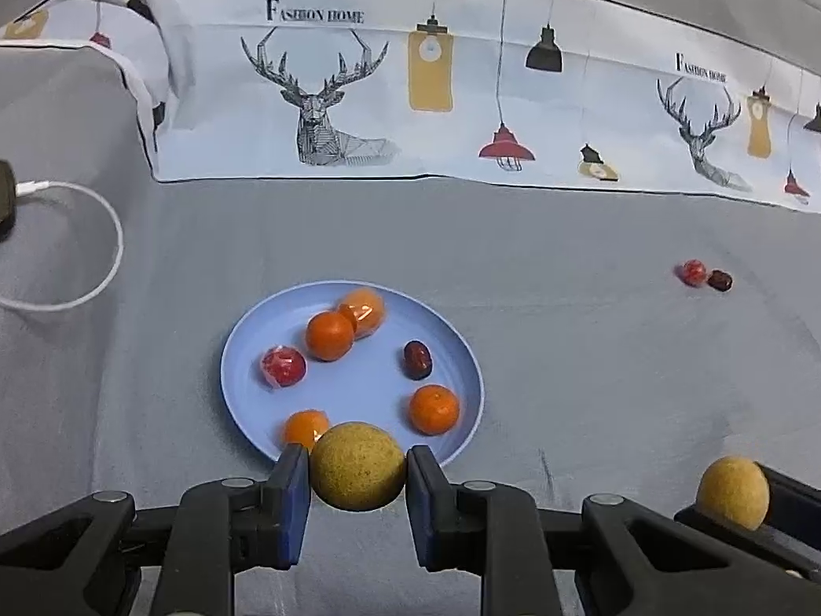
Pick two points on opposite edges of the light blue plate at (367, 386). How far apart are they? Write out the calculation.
Physical size ≈ 19.8 cm
Edges: (220, 366), (481, 377)
Size in the image = √((481 − 220)² + (377 − 366)²) = 261 px
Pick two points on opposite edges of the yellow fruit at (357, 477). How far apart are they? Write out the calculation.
Physical size ≈ 2.1 cm
Edges: (357, 422), (357, 511)
Size in the image = 511 − 422 = 89 px
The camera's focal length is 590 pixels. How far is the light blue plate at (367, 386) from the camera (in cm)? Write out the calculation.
Distance = focal length × physical size ÷ size in the image = 590 × 19.8 ÷ 261 = 44.8 cm
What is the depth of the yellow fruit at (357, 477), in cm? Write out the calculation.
Distance = focal length × physical size ÷ size in the image = 590 × 2.1 ÷ 89 = 13.9 cm
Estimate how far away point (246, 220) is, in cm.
58.3
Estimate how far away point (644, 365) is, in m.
0.502
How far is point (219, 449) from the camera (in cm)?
39.3
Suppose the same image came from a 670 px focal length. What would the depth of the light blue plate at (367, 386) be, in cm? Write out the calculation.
Distance = focal length × physical size ÷ size in the image = 670 × 19.8 ÷ 261 = 50.8 cm
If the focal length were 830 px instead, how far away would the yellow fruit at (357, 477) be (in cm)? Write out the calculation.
Distance = focal length × physical size ÷ size in the image = 830 × 2.1 ÷ 89 = 19.6 cm
